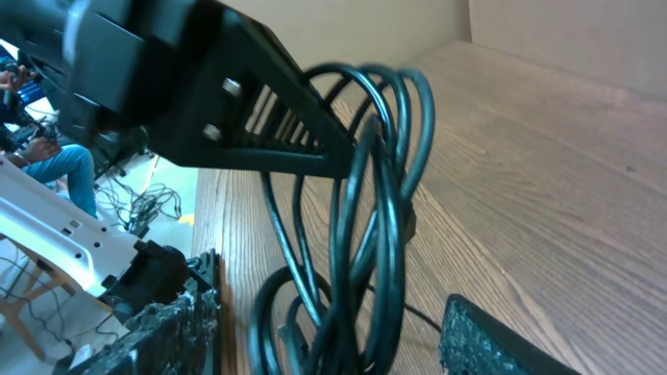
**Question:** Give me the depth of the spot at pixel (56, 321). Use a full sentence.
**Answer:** The image puts the spot at pixel (56, 321) at a depth of 1.853 m.

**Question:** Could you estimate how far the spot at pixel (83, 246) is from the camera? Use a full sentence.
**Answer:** From the viewpoint of this photo, the spot at pixel (83, 246) is 0.344 m away.

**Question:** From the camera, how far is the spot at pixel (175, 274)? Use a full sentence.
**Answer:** Measured from the camera, the spot at pixel (175, 274) is 0.393 m away.

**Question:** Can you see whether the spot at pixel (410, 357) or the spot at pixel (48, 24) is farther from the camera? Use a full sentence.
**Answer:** Of the spot at pixel (410, 357) and the spot at pixel (48, 24), the one farther from the camera is the spot at pixel (410, 357).

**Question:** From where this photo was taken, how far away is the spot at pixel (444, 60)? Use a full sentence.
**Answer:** In camera coordinates, the spot at pixel (444, 60) has a depth of 0.868 m.

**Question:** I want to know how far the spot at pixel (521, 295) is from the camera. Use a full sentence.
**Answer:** Along the camera's viewing axis, the spot at pixel (521, 295) is 0.367 m out.

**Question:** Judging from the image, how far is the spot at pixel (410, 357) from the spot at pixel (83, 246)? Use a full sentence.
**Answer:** The estimated distance from the spot at pixel (83, 246) to the spot at pixel (410, 357) is 0.360 m.

